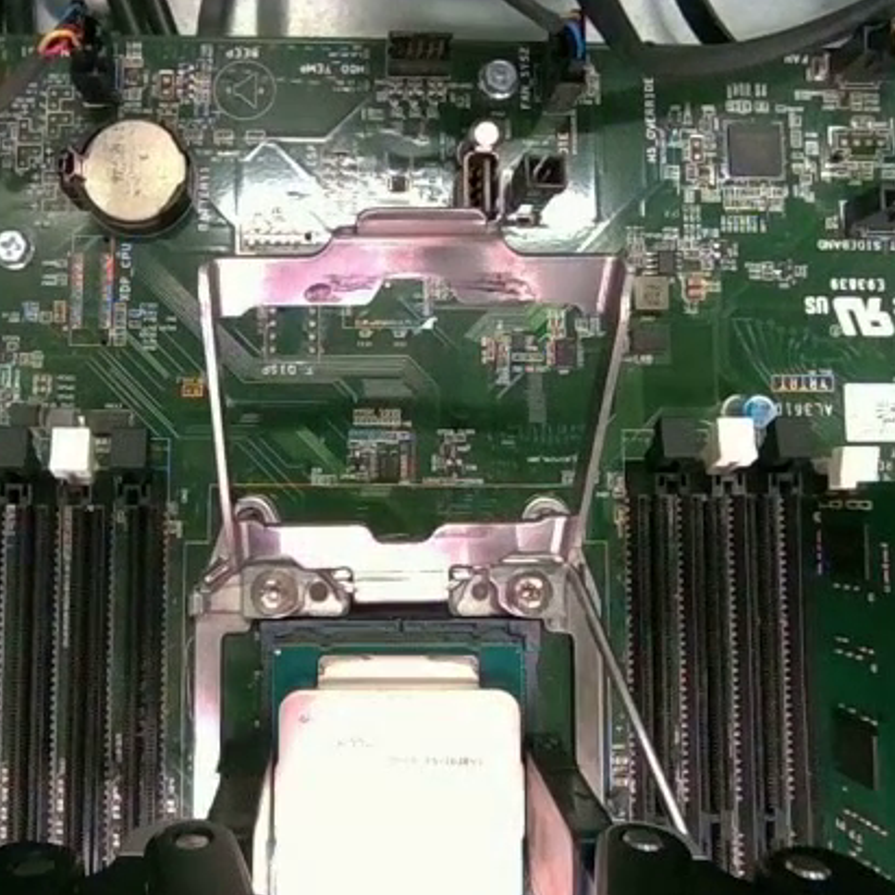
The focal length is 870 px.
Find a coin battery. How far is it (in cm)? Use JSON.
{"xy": [131, 175], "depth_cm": 16.3}
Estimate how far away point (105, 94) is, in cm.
16.6
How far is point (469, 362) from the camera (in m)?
0.167
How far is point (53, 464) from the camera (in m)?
0.145
